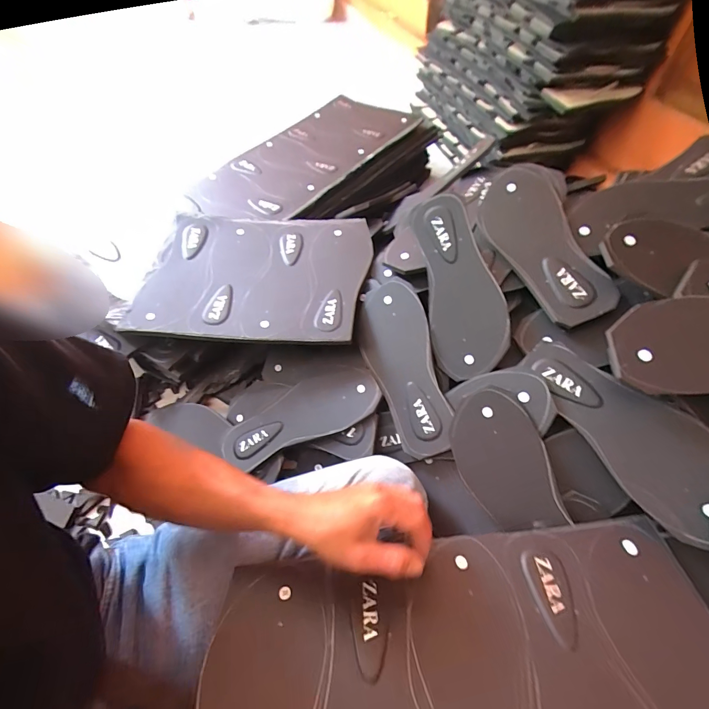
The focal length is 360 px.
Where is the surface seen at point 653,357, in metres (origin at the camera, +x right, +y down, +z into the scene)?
(0.304, 0.003, 0.366)

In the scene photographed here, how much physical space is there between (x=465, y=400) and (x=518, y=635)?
0.230 m

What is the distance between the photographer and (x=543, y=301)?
1.509 ft

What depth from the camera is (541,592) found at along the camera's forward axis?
0.340 m

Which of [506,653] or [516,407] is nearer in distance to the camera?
[506,653]

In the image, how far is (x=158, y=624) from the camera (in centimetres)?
34.7

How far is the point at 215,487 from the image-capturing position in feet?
1.122

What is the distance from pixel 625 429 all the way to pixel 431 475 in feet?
0.747

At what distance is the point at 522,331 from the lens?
18.87 inches

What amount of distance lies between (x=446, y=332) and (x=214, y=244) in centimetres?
42.1

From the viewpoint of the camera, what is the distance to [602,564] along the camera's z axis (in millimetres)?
357

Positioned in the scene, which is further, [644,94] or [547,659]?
[644,94]

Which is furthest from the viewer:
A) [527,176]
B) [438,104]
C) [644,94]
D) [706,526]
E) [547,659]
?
[438,104]

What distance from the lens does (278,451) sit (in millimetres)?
516

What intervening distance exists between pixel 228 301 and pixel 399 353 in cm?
27.6

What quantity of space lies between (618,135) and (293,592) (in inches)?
42.89

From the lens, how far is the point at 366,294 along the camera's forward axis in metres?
0.549

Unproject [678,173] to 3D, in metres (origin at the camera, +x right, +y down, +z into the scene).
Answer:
(0.437, -0.244, 0.486)

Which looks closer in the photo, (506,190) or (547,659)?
(547,659)

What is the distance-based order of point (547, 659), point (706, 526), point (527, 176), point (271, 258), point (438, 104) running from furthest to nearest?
point (438, 104) → point (271, 258) → point (527, 176) → point (706, 526) → point (547, 659)

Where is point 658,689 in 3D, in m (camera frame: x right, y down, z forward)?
(0.243, 0.268, 0.288)

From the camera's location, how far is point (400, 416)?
49.6 centimetres

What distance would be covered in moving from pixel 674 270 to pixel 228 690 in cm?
60.3
